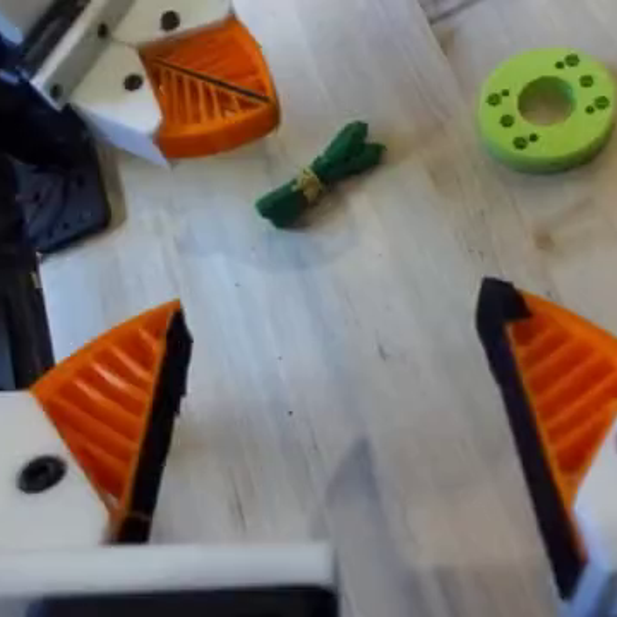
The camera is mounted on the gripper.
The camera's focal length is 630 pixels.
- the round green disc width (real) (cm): 9.0
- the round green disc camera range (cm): 45.1
